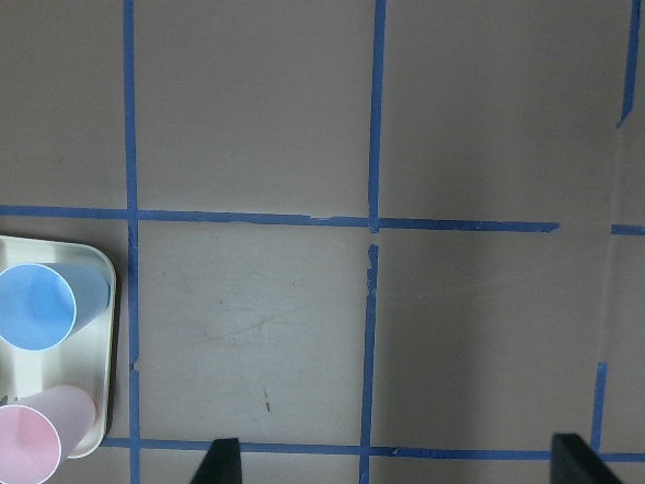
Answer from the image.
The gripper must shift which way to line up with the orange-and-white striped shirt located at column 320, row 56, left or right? Can't see any orange-and-white striped shirt.
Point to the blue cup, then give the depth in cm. column 38, row 308, 48 cm
